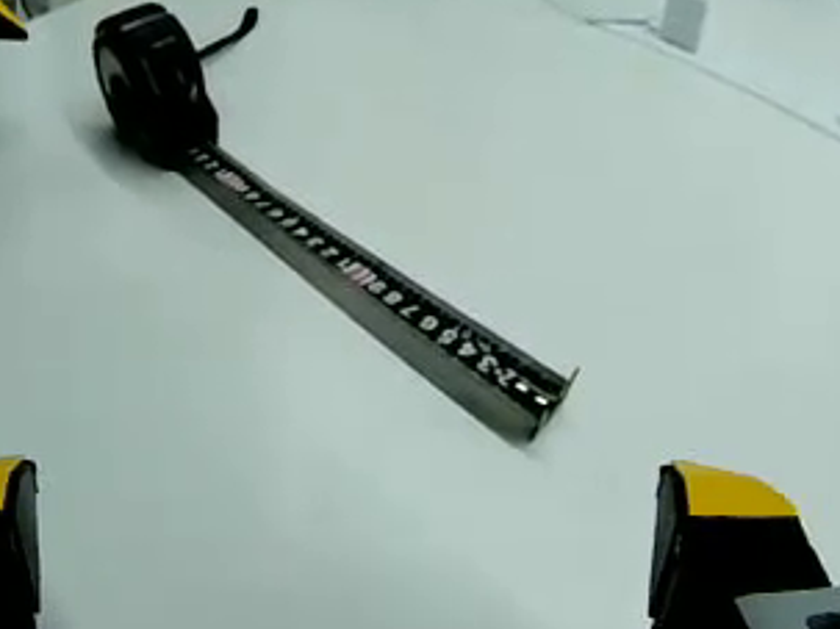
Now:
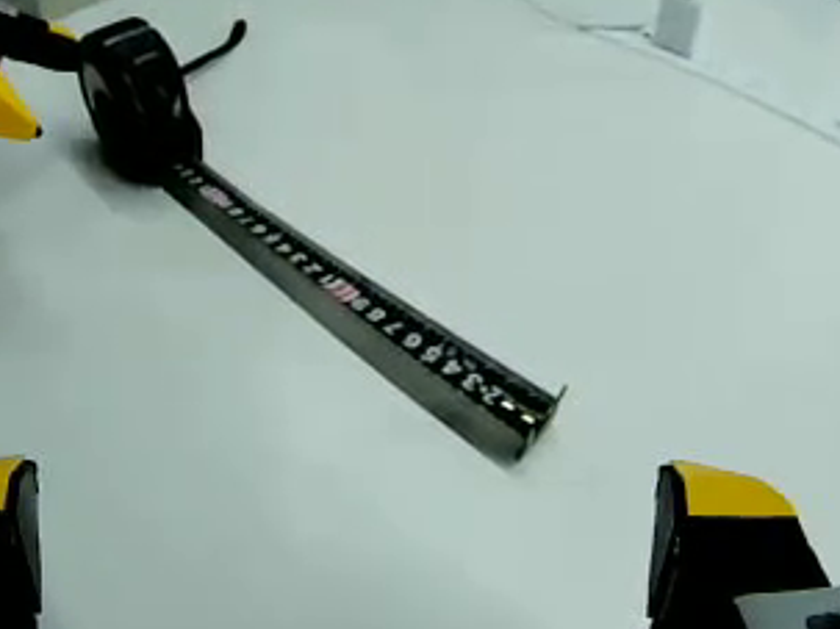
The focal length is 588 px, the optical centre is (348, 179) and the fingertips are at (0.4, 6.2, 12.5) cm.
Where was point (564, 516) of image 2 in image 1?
[571, 499]
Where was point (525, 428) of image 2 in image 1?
[538, 409]
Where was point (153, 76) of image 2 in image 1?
[171, 60]
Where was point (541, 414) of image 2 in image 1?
[554, 396]
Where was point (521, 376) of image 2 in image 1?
[534, 359]
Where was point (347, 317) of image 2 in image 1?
[365, 300]
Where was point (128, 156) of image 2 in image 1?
[145, 140]
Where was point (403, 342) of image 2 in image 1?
[420, 324]
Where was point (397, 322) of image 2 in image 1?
[414, 305]
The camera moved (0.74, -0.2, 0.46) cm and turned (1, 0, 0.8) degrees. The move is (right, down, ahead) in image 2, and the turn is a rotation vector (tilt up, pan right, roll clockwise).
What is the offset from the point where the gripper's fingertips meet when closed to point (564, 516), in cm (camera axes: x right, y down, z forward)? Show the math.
Same point in image 1: (571, 499)
Lens distortion: too large to triangulate
Estimated depth ≈ 16.9 cm
Right of the camera ≈ 7.5 cm
Down from the camera ≈ 11.6 cm
From the fingertips = (right, down, depth) − fingertips = (7.5, 11.6, 16.9) − (0.4, 6.2, 12.5) = (7.1, 5.4, 4.4) cm
Between the fingers? no
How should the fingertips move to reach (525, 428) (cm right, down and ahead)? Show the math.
Same point in image 1: (538, 409)
Lens distortion: too large to triangulate
Estimated depth ≈ 18.5 cm
Right of the camera ≈ 6.2 cm
Down from the camera ≈ 8.6 cm
From the fingertips = (right, down, depth) − fingertips = (6.2, 8.6, 18.5) − (0.4, 6.2, 12.5) = (5.8, 2.4, 6.0) cm
Between the fingers? no
